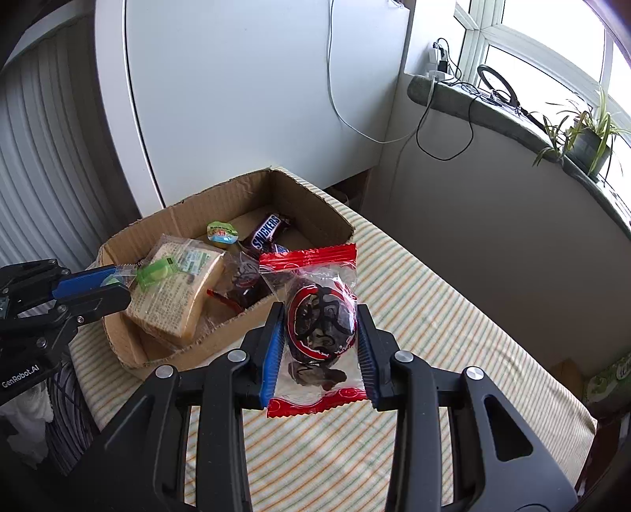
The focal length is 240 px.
1. I'm trying to tell which is farther from the camera, pixel (351, 275) or pixel (290, 226).
That would be pixel (290, 226).
2. I'm trying to tell which is farther from the camera, pixel (124, 369) or pixel (251, 161).
That would be pixel (251, 161).
3. Tell me the distance from the viewpoint to pixel (223, 219). A rough figure will do.
I'd estimate 32 cm.
4. Report the depth value at pixel (194, 81). A rough figure will do.
Estimated at 24 cm.
